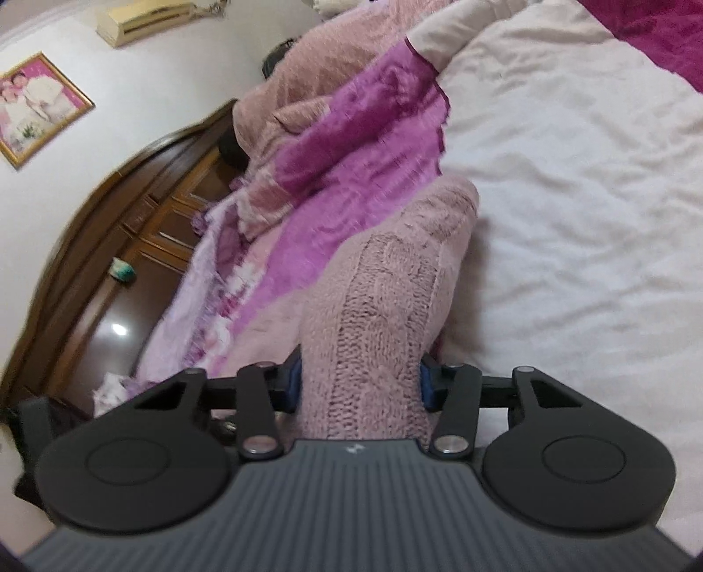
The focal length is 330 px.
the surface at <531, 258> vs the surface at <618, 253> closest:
the surface at <618, 253>
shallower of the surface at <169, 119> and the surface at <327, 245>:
the surface at <327, 245>
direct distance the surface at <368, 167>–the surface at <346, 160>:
8.3 centimetres
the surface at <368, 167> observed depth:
50.4 centimetres
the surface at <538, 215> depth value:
20.2 centimetres
